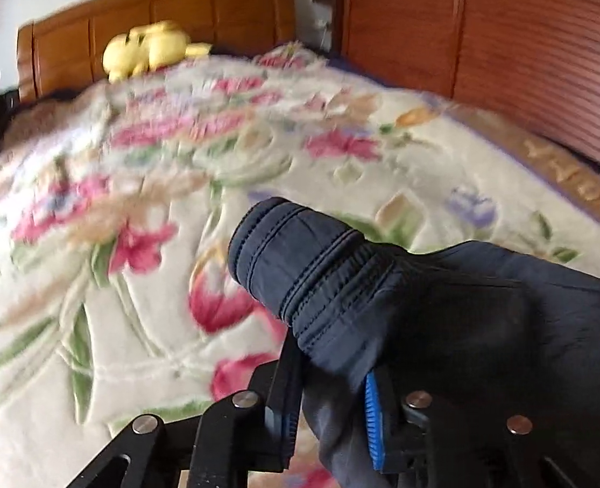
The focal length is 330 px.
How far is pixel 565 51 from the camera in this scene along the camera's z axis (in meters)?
0.479

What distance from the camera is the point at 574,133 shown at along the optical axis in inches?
21.10

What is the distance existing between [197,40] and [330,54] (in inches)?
24.75

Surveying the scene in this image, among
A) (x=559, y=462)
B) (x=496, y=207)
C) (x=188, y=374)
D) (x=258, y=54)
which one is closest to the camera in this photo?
(x=559, y=462)

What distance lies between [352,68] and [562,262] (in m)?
1.052

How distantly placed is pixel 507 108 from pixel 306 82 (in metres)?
0.564

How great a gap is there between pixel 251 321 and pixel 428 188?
0.316 m

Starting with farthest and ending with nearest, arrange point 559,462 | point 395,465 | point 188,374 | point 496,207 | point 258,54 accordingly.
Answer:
point 258,54 → point 496,207 → point 188,374 → point 395,465 → point 559,462

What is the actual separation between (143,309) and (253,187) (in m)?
0.225

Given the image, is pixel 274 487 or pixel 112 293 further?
pixel 112 293

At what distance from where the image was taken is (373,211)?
1.324 ft

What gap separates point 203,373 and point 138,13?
5.293 feet

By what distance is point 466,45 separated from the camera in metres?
0.738

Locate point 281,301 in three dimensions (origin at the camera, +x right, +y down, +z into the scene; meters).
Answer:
(-0.007, 0.020, 0.114)

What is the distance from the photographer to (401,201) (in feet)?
1.374

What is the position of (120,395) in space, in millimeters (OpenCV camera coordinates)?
(-149, 120, 222)

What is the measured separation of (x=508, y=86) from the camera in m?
0.668

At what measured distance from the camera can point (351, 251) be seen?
110 mm

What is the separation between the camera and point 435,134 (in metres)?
0.543

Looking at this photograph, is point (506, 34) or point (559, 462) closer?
point (559, 462)

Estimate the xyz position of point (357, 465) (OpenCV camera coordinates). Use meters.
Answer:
(0.019, 0.079, 0.098)

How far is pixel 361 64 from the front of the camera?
121.6cm
